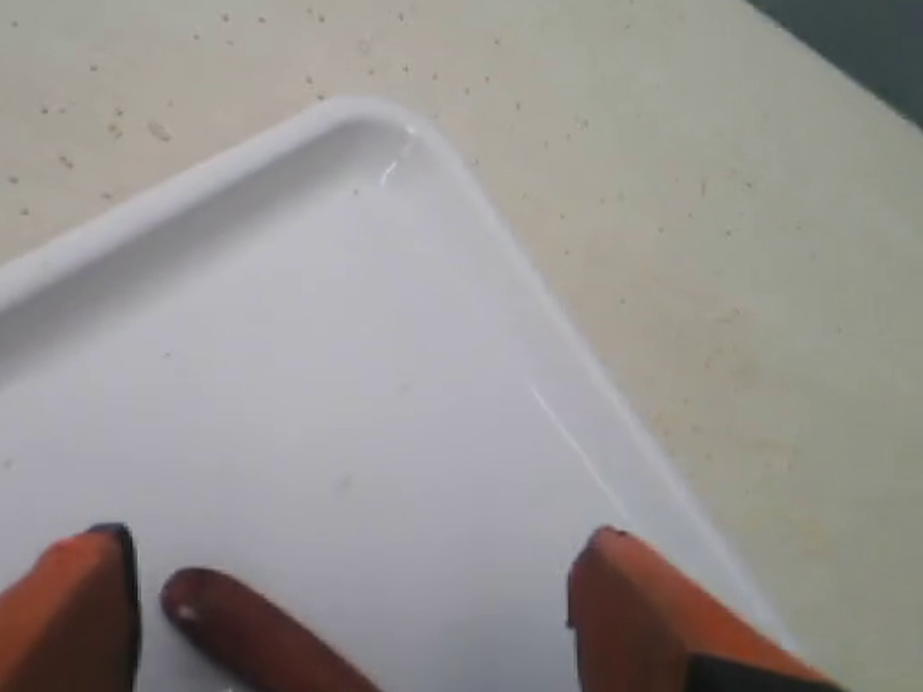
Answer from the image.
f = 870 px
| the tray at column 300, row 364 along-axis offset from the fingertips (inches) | 3.0 |
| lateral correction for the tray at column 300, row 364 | left |
